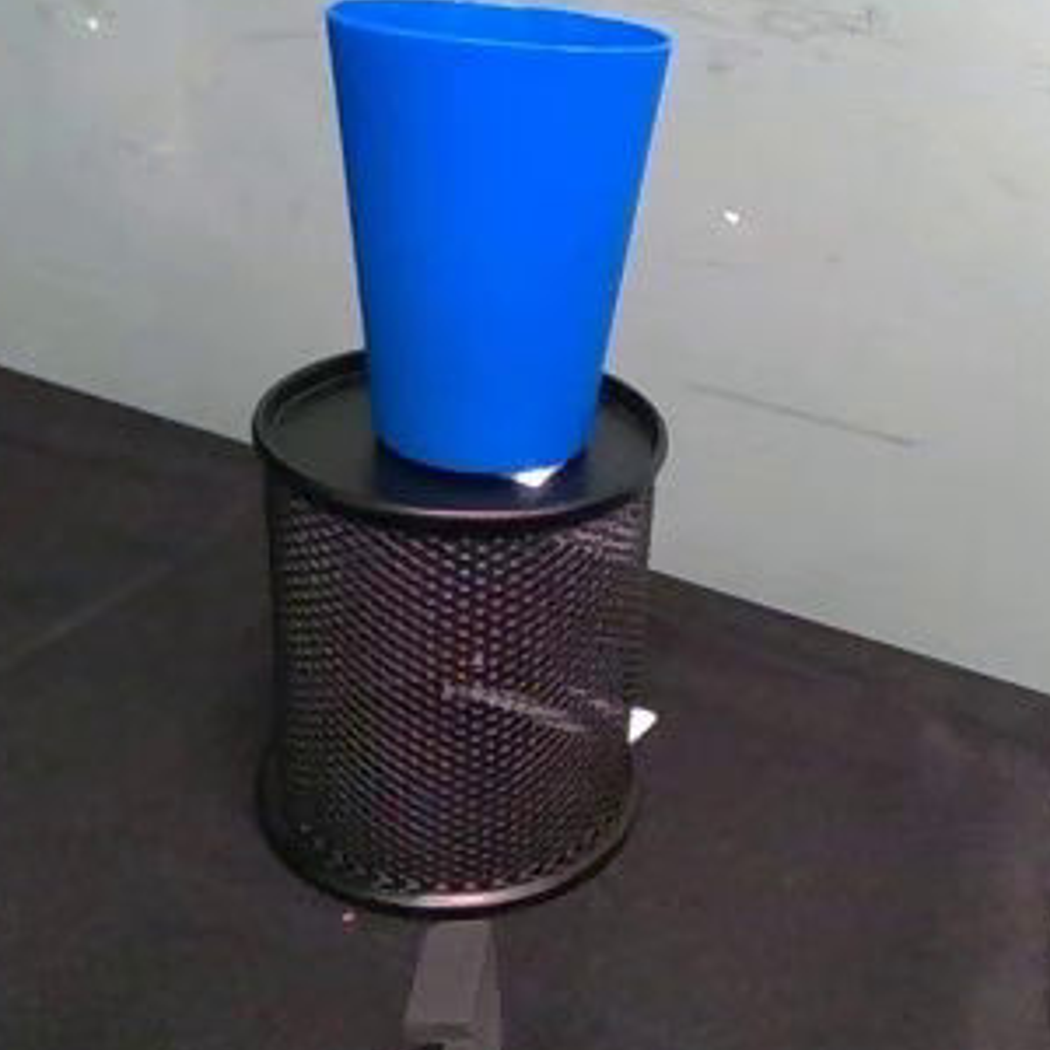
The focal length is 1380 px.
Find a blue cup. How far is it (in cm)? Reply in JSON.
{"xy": [495, 120], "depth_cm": 22.9}
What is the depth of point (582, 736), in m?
0.29
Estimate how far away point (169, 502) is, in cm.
43.9
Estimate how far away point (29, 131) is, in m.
0.84
